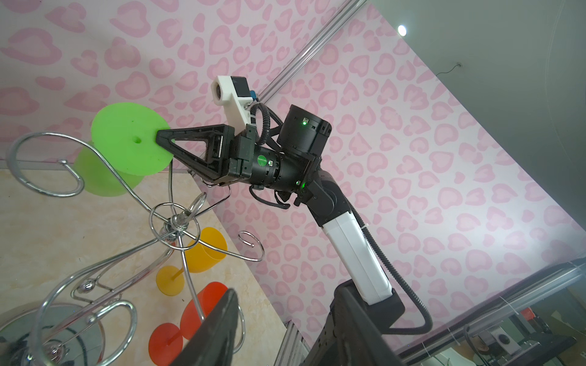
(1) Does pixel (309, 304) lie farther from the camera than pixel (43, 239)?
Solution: Yep
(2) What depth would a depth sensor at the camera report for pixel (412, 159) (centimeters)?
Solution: 72.2 cm
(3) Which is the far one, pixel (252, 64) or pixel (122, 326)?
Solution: Pixel (252, 64)
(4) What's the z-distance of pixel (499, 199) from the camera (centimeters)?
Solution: 65.7 cm
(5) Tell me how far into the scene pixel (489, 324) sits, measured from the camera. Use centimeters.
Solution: 63.1 cm
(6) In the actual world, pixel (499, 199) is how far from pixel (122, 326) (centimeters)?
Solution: 105.8 cm
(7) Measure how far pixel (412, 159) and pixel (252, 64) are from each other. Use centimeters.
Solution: 63.0 cm
